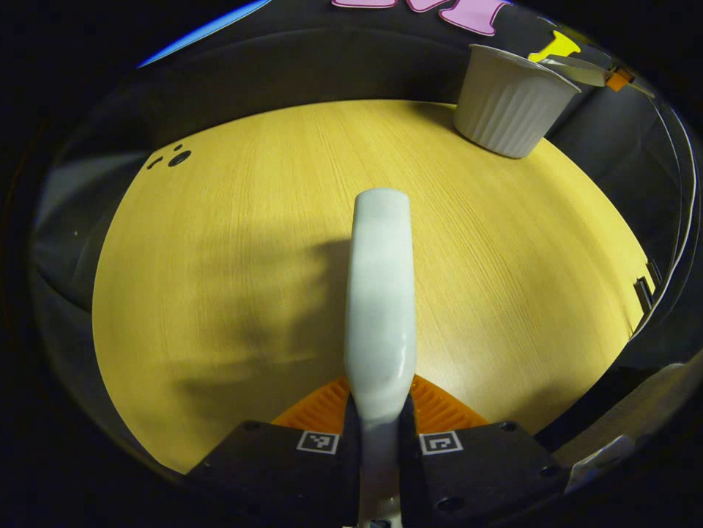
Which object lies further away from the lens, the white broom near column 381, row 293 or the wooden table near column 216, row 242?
Comparing the wooden table near column 216, row 242 and the white broom near column 381, row 293, the more distant object is the wooden table.
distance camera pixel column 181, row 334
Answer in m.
Along the camera's viewing axis, pixel column 181, row 334 is 0.179 m out.
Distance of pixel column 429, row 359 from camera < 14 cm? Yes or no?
no
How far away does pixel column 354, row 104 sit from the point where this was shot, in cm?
The estimated depth of pixel column 354, row 104 from the camera is 39.1 cm.
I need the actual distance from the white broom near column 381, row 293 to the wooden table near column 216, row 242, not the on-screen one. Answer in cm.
The actual distance between the white broom near column 381, row 293 and the wooden table near column 216, row 242 is close to 20.5 cm.
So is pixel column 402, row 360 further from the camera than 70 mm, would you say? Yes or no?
yes
